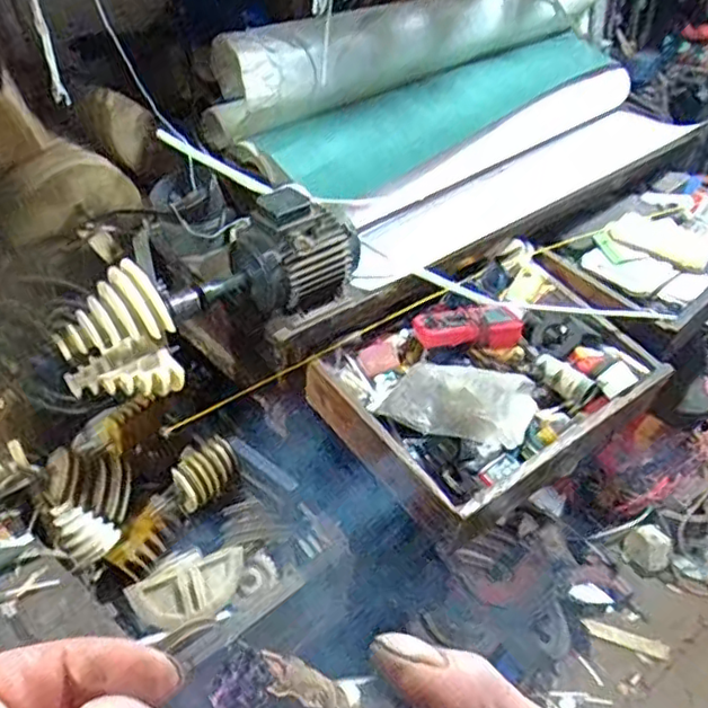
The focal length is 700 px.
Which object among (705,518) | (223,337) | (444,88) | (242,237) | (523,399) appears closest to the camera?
(242,237)

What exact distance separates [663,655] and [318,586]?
2.896 ft

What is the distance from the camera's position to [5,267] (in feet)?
3.637

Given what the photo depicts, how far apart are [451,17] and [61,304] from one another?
0.955 metres

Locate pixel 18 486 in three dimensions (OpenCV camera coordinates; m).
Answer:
(-0.506, 0.200, 1.053)

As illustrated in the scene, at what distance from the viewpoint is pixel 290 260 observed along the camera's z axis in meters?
0.969

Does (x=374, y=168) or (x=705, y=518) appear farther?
(x=705, y=518)

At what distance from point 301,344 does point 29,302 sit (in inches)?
17.95

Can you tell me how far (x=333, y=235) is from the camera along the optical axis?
1005mm

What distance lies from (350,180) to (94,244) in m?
0.466

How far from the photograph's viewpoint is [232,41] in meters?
1.177

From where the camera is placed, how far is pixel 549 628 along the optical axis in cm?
148.2

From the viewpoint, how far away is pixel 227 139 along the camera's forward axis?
1240 mm

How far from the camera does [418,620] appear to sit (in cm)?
137.0

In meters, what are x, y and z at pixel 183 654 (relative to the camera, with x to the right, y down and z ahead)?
(-0.235, 0.414, 0.961)

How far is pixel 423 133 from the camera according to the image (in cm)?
138.6

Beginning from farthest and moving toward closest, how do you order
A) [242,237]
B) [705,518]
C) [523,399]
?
[705,518], [523,399], [242,237]

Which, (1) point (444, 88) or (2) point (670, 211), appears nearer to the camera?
(1) point (444, 88)

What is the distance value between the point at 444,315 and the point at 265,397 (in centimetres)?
34.0

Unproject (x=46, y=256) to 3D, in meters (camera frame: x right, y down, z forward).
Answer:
(-0.503, -0.160, 1.142)

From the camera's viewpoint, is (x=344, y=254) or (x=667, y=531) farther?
(x=667, y=531)

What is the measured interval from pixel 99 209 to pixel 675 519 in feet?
5.050

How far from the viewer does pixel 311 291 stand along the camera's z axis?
40.24 inches
